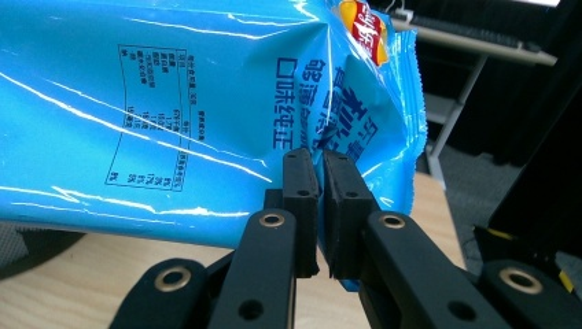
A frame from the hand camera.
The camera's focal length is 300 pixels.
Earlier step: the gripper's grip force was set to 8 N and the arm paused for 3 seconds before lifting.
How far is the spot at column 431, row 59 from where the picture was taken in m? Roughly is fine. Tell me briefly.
Roughly 1.6 metres from the viewpoint.
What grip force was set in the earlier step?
8 N
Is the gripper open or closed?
The gripper is closed, pinching what is between its jaws.
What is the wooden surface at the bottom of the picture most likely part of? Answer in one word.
Table
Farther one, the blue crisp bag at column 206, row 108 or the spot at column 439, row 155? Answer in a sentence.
That would be the spot at column 439, row 155.
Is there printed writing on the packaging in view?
Yes, there is printed writing on the packaging.
